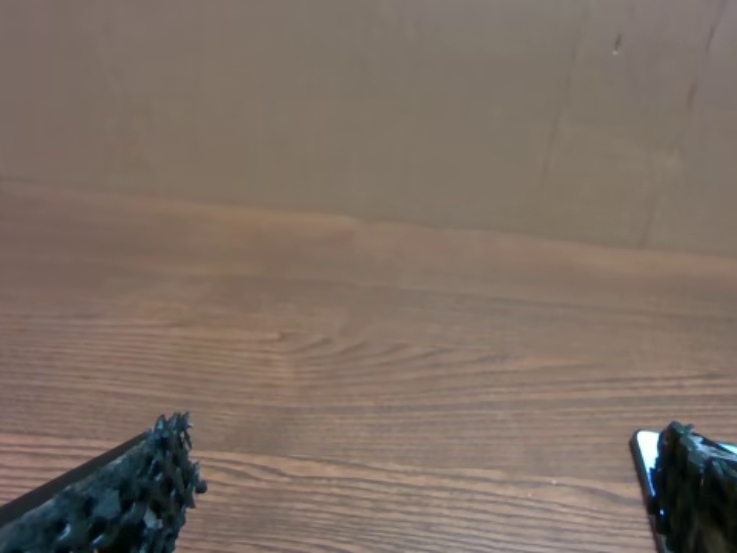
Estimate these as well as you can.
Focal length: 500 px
- gripper advance needed to reach the phone: 18.1 cm
- left or right from the jaws to the phone: right
